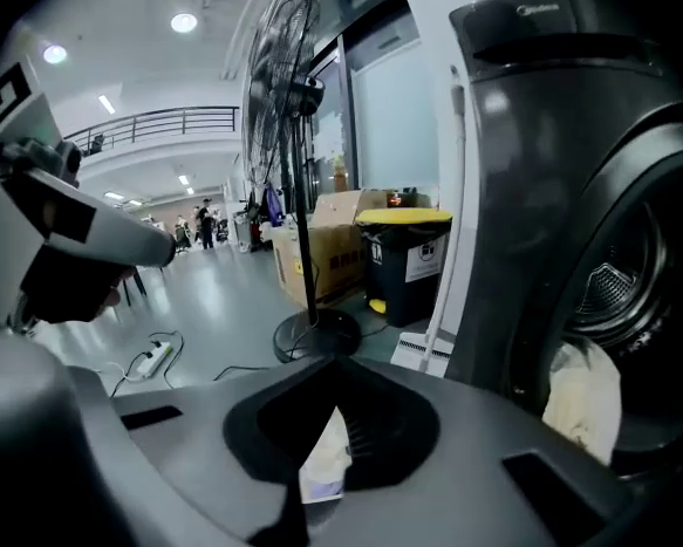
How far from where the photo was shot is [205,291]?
4.545 feet

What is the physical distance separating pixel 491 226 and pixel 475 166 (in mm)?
777

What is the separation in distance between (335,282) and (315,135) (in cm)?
197.9

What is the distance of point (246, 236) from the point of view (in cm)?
286.6

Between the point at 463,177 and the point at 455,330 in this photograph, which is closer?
the point at 463,177

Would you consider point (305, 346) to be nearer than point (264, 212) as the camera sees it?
Yes

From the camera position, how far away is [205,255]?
2915 mm

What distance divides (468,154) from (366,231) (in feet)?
2.03

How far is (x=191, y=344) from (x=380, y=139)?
1982 millimetres

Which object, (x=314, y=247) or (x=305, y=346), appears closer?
(x=305, y=346)

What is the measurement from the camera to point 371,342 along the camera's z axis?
2.555 ft

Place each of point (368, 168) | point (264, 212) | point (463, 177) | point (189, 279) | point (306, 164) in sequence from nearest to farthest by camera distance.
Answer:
point (463, 177), point (368, 168), point (189, 279), point (306, 164), point (264, 212)

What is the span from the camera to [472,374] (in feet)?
0.65

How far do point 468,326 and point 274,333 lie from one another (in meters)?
0.82

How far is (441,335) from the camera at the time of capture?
77.5cm

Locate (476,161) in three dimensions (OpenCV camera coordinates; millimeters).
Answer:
(607, -503, 600)

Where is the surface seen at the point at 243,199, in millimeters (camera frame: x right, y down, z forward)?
(-2608, -1957, 4127)

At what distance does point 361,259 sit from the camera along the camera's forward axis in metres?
1.18

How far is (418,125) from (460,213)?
3.828 feet

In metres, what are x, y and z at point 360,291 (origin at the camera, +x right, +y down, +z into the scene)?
(0.134, 0.125, 1.255)

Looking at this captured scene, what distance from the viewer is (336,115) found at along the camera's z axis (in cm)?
151.5

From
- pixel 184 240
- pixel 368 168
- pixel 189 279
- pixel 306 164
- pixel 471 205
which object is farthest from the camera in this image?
pixel 184 240

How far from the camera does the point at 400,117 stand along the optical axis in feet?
3.55
